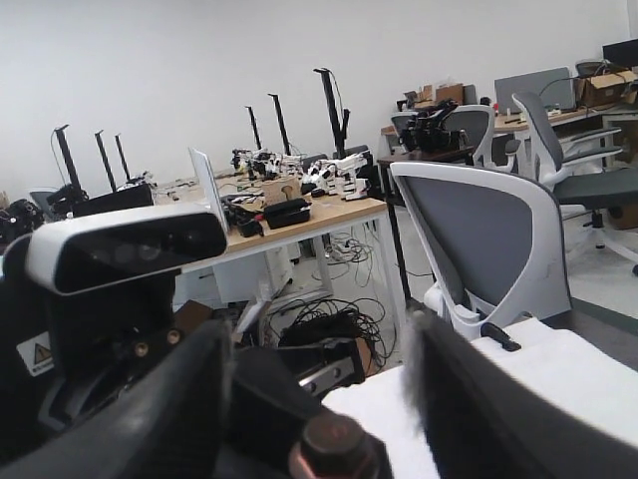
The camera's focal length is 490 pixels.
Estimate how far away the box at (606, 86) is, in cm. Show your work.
Physical size: about 20.0 cm
Edge pixels: (605, 74), (609, 104)
Apparent size = sqrt((609 - 605)^2 + (104 - 74)^2) = 30 px
Depth = focal length * physical size / apparent size = 490 * 20.0 / 30 = 326.7 cm
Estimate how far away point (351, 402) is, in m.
0.692
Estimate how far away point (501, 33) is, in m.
5.299
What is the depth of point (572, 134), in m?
3.379
